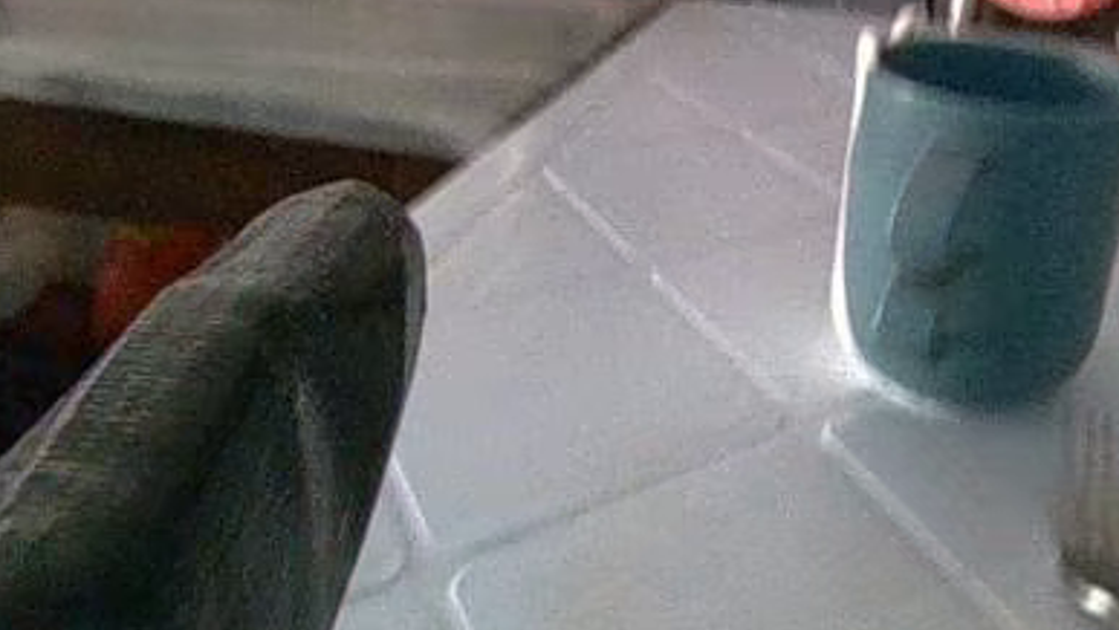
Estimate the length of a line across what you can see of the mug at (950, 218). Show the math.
True size ≈ 7.1 cm
Endpoints: (844, 207), (1117, 237)
Size in the image = √((1117 − 844)² + (237 − 207)²) = 275 px
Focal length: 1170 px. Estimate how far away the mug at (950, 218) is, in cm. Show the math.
Depth = focal length × true size / size in the image = 1170 × 7.1 / 275 = 30.2 cm
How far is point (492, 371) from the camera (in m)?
0.331
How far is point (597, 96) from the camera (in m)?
0.597
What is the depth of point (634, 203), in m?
0.461
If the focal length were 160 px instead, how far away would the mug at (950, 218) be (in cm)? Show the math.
Depth = focal length × true size / size in the image = 160 × 7.1 / 275 = 4.1 cm
